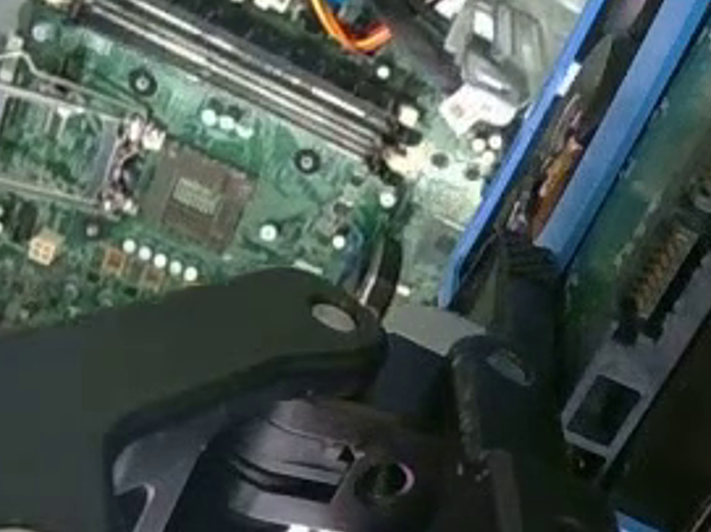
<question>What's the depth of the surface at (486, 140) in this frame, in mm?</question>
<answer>around 460 mm</answer>
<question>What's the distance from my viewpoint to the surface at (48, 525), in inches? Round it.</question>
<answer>around 3 in</answer>
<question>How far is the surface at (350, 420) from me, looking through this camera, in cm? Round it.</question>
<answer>around 11 cm</answer>
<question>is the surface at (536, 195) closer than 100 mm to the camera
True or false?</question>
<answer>false</answer>
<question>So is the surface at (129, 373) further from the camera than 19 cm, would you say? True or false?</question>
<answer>false</answer>
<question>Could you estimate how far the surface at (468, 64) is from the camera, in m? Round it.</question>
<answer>around 0.34 m</answer>
